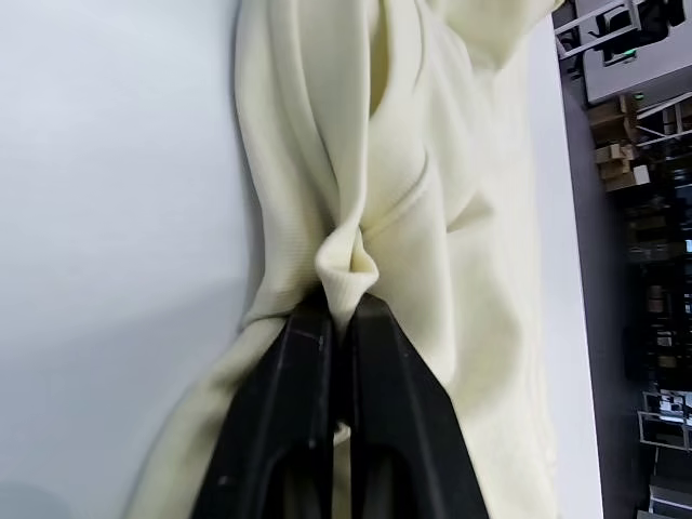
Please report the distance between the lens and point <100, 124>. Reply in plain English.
Close to 6.8 centimetres.
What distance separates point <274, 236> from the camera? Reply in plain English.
Close to 8.5 centimetres.
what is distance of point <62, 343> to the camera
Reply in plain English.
It's roughly 6.1 centimetres from the lens.
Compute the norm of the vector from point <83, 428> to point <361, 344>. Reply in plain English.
~5.5 centimetres
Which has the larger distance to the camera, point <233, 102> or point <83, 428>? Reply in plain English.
Point <233, 102> is more distant.
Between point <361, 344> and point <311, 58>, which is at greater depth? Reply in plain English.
It's point <311, 58>.
